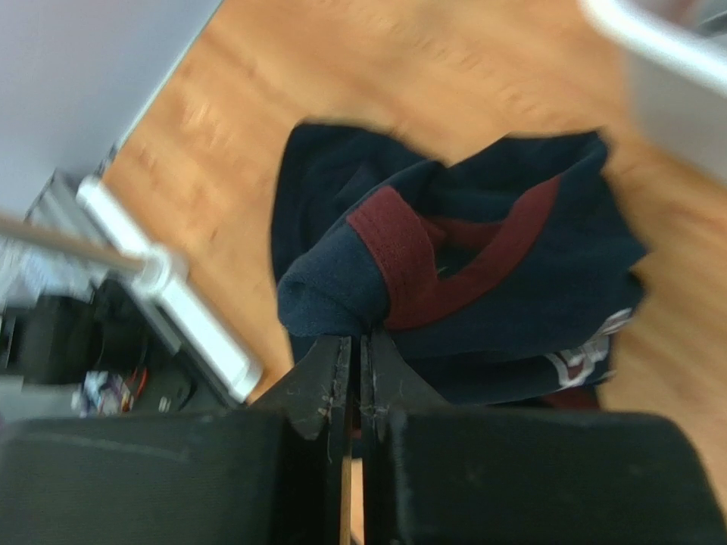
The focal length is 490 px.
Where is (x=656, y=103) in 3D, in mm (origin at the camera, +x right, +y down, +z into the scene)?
(177, -102, 293)

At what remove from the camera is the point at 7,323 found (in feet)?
1.354

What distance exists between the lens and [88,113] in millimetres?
648

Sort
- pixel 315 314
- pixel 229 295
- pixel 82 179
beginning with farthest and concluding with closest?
pixel 82 179
pixel 229 295
pixel 315 314

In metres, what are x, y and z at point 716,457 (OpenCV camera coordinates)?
(0.233, 0.122, 0.320)

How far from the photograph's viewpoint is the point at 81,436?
0.033m

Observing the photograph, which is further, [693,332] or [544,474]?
[693,332]

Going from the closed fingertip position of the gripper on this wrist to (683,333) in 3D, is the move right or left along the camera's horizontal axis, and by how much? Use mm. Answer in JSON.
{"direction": "right", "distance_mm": 225}

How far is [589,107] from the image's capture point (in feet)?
1.291

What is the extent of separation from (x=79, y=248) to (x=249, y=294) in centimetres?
16.1

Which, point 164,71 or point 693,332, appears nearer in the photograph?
point 693,332

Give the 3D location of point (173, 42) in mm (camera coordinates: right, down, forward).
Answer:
(-254, -309, 648)

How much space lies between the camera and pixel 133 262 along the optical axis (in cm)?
49.8

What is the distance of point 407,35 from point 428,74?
0.052 meters

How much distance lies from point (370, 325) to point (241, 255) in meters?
0.412

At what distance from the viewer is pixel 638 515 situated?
30 millimetres

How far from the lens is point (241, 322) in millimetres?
503

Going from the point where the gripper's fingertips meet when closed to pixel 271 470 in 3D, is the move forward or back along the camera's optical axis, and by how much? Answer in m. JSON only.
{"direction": "back", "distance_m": 0.115}

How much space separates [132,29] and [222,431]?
0.718 meters

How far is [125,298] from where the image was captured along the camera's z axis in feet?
1.820

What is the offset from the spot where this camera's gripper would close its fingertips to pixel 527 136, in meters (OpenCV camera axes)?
(0.139, -0.131, 0.261)

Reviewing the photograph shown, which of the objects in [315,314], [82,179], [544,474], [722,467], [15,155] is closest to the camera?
[544,474]

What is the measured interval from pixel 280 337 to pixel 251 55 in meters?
0.332

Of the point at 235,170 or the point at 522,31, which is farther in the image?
the point at 235,170

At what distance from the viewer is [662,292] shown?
34.9 cm

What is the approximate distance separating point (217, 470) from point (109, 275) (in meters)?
0.622

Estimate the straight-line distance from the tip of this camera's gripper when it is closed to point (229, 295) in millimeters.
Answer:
392
